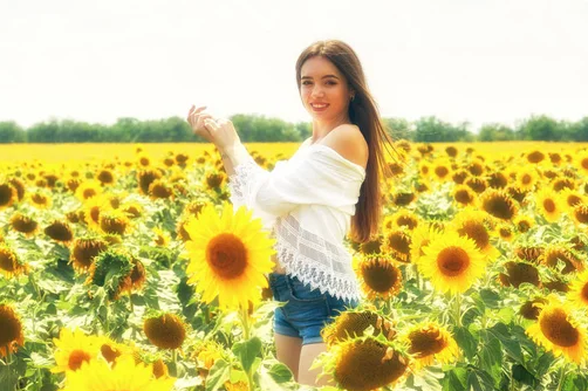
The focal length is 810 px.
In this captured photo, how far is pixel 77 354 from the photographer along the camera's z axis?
2719mm

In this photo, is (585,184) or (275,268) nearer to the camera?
(275,268)

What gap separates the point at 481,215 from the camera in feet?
14.6

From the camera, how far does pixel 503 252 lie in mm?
5438

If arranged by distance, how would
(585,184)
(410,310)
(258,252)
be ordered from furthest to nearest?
(585,184) → (410,310) → (258,252)

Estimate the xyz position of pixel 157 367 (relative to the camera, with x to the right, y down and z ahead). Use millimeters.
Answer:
(-499, 628, 2975)

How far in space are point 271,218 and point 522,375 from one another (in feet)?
4.58

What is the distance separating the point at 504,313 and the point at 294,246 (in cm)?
96

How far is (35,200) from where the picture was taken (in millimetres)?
8110

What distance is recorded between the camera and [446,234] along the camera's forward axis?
11.7ft

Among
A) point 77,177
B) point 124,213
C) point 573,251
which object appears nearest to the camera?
point 573,251

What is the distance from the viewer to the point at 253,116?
1782 inches

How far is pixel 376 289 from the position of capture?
146 inches

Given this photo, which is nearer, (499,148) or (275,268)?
(275,268)

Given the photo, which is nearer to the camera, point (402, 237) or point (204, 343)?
point (204, 343)

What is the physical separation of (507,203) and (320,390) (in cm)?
396

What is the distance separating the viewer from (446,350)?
2943 millimetres

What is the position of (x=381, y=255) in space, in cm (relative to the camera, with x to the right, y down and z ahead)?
(41, 29, 381)

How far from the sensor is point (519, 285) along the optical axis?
12.7 feet

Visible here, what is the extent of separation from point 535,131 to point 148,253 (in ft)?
118

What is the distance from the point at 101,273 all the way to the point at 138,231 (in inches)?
98.8

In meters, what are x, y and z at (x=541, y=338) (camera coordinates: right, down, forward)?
(1.03, 0.60, 3.34)

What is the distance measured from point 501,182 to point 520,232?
3.73ft
